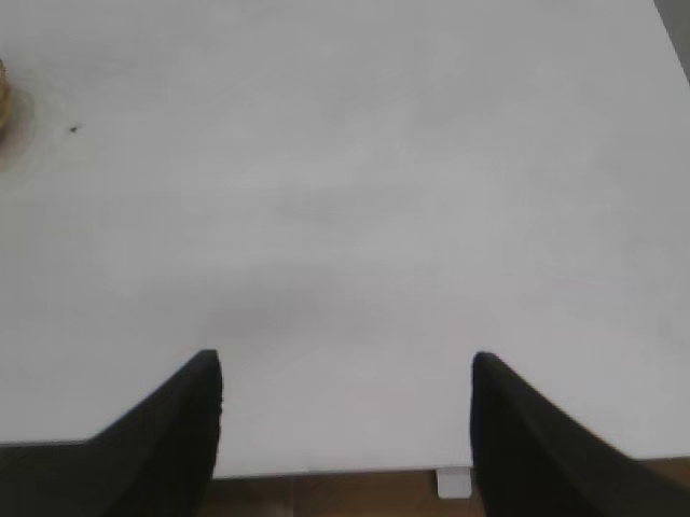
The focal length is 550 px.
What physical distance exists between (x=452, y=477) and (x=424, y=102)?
0.250 m

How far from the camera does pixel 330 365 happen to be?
0.320 m

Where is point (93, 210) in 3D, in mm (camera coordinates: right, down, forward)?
(-167, -24, 365)

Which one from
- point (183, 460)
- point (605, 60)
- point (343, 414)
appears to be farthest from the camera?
point (605, 60)

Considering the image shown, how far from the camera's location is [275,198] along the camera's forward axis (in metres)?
0.368

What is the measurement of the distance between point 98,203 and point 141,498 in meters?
0.326

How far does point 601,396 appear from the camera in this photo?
1.025 ft

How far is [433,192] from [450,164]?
2.5cm

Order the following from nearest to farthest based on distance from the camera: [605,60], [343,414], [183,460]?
[183,460]
[343,414]
[605,60]

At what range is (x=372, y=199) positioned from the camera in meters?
0.367

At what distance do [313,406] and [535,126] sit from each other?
244 millimetres

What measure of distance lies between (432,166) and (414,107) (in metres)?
0.052

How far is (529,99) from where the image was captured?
40.1 centimetres

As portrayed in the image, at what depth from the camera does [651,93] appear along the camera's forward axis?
40.3cm

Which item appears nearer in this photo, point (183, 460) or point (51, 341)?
point (183, 460)

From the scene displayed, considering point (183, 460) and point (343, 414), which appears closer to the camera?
point (183, 460)

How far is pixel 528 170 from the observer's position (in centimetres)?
37.5

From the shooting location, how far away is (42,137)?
1.281 feet

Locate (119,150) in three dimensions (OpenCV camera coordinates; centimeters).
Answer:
(-15.9, -6.7, 38.5)

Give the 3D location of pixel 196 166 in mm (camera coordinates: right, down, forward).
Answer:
(-104, -55, 379)

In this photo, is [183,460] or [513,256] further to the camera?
[513,256]

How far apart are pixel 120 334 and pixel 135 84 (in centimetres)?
19.1

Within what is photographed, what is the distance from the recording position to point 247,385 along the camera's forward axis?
31.6cm
